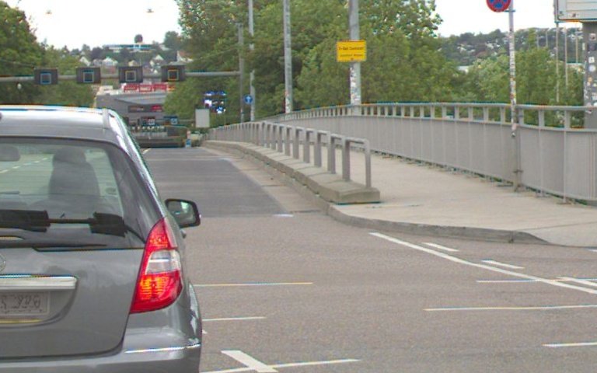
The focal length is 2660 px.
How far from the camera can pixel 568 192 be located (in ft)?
125

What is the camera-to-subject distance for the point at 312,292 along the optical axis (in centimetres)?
2267

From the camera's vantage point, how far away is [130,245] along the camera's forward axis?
10.7m

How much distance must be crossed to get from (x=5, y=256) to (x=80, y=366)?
0.53 m

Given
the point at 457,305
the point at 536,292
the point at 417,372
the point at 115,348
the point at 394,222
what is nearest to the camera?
the point at 115,348

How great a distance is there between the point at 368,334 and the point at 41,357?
26.2ft

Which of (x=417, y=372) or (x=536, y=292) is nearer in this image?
(x=417, y=372)

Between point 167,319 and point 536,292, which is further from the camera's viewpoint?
point 536,292

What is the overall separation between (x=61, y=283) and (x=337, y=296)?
1164 cm

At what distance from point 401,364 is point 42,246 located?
591 cm

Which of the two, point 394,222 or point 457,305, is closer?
point 457,305

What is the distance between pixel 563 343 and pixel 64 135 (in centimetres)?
737

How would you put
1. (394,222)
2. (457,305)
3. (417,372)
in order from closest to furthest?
(417,372), (457,305), (394,222)

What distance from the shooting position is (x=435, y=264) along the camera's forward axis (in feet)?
88.2

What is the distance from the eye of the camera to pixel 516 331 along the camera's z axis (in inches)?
733

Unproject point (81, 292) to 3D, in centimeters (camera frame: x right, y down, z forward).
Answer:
(-87, 42, 1068)

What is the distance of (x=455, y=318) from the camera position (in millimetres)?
19772

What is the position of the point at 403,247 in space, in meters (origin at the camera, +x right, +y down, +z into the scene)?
(1.17, 0.68, 29.61)

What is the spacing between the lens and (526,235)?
30662 millimetres

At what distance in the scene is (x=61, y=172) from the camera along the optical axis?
10618 mm

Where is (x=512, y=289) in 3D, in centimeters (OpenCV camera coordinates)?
(187, 89, 2322)

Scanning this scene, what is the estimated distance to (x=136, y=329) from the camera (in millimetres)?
10700

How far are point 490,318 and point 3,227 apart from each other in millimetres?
9507
